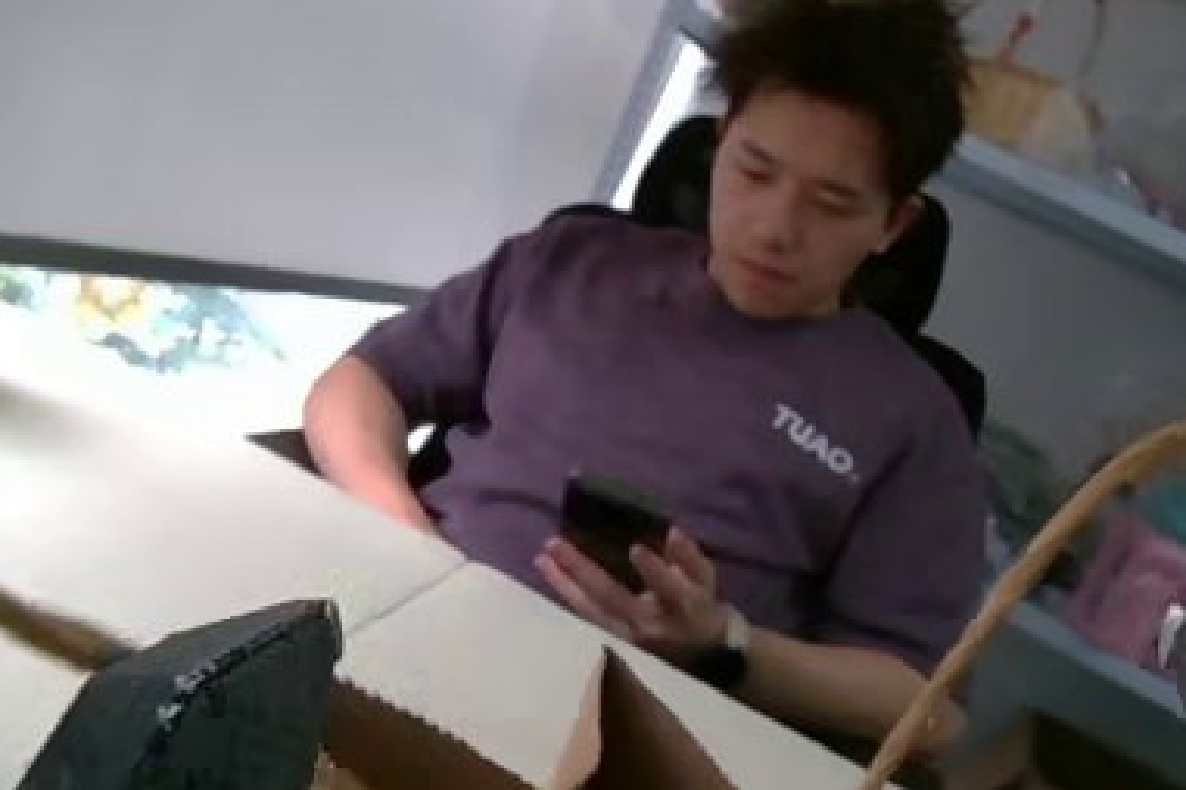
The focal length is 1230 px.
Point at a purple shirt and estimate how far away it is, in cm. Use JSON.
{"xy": [804, 446], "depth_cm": 101.4}
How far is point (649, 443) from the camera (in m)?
1.01
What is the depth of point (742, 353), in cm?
102.5
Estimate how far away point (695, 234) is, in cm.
108.7
